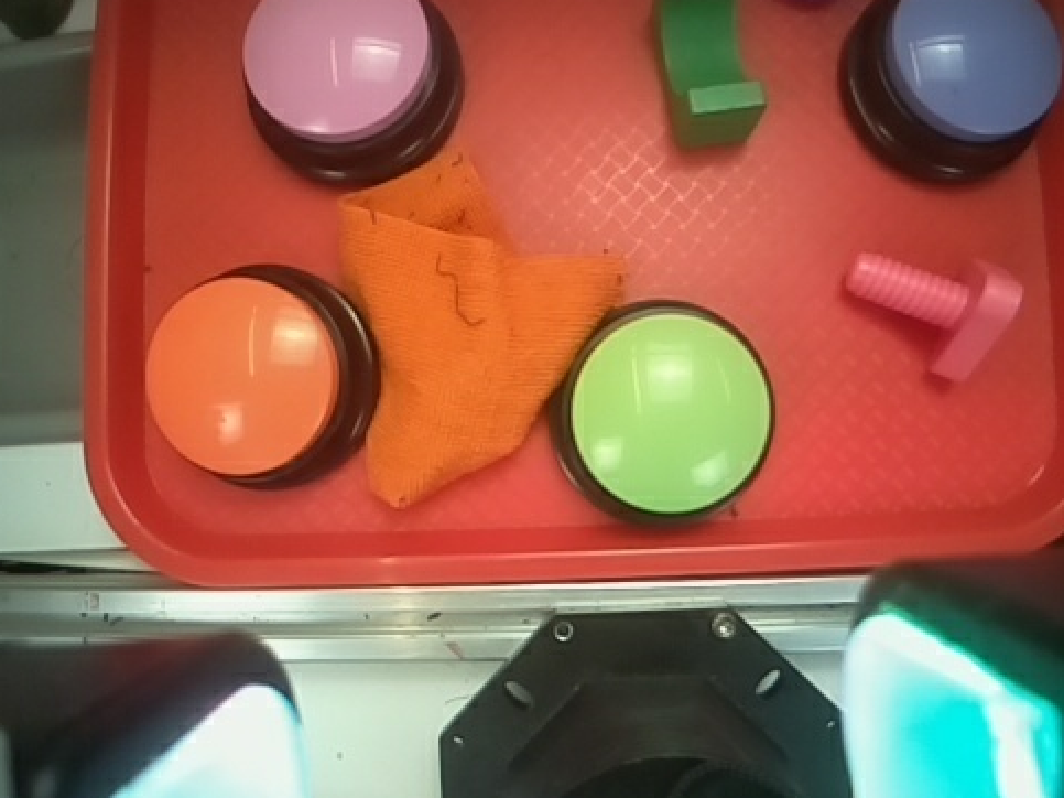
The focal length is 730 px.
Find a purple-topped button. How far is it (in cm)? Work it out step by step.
Position in the image: (954, 69)
Endpoints: (896, 0), (1049, 109)
Apparent size = √((1049 - 896)² + (109 - 0)²) = 188 px
True size ≈ 7.2 cm
Depth = focal length · true size / apparent size = 730 · 7.2 / 188 = 28.0 cm
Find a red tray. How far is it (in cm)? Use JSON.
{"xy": [576, 519], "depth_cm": 29.0}
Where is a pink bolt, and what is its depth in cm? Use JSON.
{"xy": [932, 300], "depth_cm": 27.7}
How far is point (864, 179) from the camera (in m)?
0.298
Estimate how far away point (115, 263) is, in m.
0.283
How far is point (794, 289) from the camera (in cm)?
29.6
